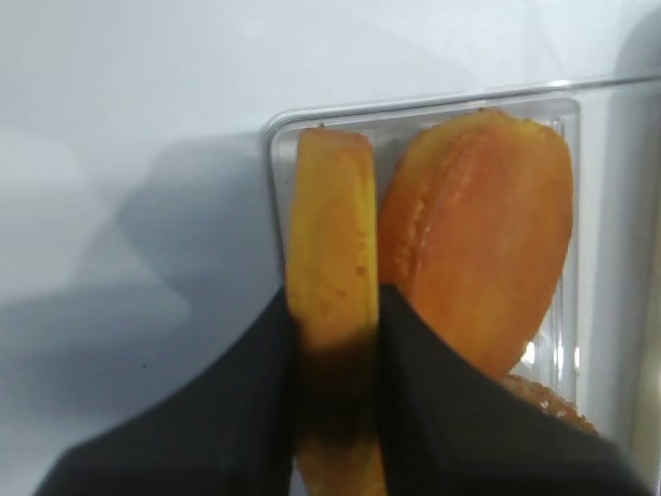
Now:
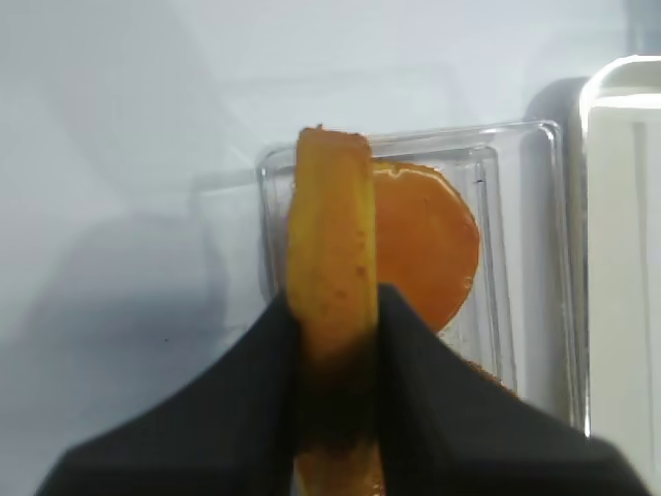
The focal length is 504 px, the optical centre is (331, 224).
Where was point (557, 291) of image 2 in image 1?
[639, 287]
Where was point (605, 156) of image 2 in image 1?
out of view
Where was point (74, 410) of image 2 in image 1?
[18, 459]
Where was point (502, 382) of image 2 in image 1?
[560, 393]
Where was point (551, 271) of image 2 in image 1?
[633, 260]
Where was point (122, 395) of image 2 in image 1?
[80, 437]
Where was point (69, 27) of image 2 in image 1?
out of view
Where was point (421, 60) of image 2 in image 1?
out of view
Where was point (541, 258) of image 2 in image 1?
[623, 245]
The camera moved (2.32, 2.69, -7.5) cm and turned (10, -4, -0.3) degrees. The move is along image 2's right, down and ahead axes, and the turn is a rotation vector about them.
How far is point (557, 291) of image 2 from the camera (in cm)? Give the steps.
Match in image 1: (639, 287)
Lens distortion: small
Corrected for the turn = (639, 287) rotated by (-10, 4, 0.3) degrees = (703, 387)
Shift in x = 703 − 557 = 146 px
Pixels from centre = 703 − 331 = 372 px
Depth = (focal length × move right − pixels from centre × move ahead) ÷ shift = (504 × 2.32 − 372 × (-7.5)) ÷ 146 = (1169.28 − (-2790)) ÷ 146 = 3959.28 ÷ 146 = 27.1 cm
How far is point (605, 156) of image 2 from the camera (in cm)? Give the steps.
Match in image 1: out of view, so can't triangulate
Estimated depth ≈ 27.4 cm
